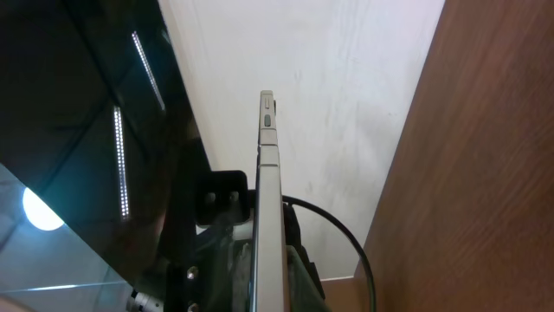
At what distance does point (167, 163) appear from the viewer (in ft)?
1.837

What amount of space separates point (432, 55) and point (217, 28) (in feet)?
1.053

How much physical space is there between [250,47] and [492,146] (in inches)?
13.16

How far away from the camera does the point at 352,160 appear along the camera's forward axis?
589 millimetres

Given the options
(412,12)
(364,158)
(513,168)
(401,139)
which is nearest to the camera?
(513,168)

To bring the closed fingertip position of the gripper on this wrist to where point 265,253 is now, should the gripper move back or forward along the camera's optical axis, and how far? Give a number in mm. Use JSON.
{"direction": "back", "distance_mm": 23}

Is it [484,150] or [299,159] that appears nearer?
[484,150]

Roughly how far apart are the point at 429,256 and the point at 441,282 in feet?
0.149

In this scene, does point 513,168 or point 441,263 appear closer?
point 513,168

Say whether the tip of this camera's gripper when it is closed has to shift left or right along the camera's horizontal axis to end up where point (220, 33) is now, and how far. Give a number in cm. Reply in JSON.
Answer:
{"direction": "left", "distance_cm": 7.6}

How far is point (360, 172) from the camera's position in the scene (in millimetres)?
616

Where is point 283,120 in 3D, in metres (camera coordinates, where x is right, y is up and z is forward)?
(0.016, 0.063, 0.507)

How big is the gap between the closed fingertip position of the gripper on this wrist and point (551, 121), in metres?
0.299

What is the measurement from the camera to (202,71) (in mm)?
432

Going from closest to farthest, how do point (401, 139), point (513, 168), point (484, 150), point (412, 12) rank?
point (513, 168), point (484, 150), point (412, 12), point (401, 139)

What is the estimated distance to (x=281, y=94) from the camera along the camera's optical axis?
1.543ft

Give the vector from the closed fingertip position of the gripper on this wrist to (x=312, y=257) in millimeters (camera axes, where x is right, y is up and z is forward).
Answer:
(121, -288, 787)

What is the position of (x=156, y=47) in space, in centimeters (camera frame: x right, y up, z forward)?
(-17.1, 15.6, 40.5)

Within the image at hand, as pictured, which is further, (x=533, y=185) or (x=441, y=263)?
(x=441, y=263)

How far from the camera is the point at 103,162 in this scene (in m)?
0.546

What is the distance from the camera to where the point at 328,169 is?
1.980ft

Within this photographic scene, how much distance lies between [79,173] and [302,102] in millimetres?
465

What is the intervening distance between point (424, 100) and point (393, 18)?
5.61 inches

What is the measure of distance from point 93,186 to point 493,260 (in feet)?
2.277

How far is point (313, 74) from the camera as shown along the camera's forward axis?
449 millimetres

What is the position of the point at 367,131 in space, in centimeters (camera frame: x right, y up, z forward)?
(17.8, 4.5, 53.7)

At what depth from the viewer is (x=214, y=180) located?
0.222 metres
